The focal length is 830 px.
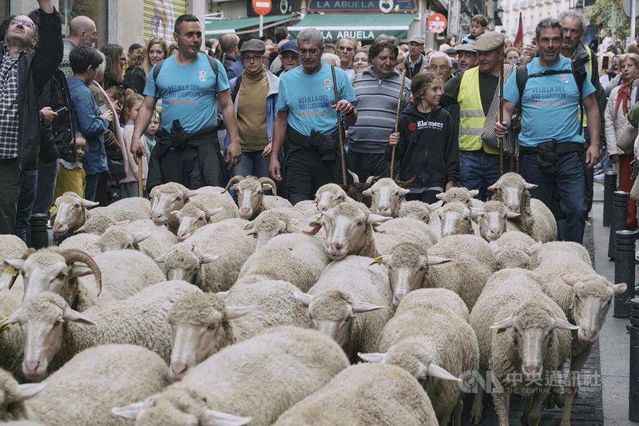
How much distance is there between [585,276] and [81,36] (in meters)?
5.87

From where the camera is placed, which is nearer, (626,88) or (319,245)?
(319,245)

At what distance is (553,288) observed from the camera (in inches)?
239

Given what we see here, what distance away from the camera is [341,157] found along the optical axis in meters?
8.51

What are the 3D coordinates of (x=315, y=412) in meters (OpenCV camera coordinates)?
(-0.02, 0.80, 3.34)

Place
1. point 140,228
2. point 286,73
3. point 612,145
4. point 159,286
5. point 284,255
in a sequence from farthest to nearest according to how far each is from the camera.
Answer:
point 612,145 > point 286,73 > point 140,228 > point 284,255 > point 159,286

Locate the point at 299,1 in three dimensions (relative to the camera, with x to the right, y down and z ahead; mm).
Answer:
(-817, -8802, 34750)

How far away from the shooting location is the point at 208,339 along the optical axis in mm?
4230

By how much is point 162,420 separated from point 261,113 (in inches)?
268

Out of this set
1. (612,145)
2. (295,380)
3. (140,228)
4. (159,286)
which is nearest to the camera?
(295,380)

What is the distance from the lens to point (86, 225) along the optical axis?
7.22m

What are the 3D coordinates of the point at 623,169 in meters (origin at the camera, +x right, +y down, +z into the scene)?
(4.00, -0.57, 10.95)

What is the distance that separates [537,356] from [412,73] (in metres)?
8.98

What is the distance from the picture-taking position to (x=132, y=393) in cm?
380

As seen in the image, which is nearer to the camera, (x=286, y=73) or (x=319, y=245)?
(x=319, y=245)

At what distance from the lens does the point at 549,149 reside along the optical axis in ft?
26.6

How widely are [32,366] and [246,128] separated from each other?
5774 mm

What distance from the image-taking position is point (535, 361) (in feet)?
15.7

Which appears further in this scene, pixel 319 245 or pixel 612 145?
pixel 612 145

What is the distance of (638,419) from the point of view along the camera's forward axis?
5.43 meters

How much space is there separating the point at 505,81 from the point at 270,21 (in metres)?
24.2

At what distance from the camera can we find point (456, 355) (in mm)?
4641

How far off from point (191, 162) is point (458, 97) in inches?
118
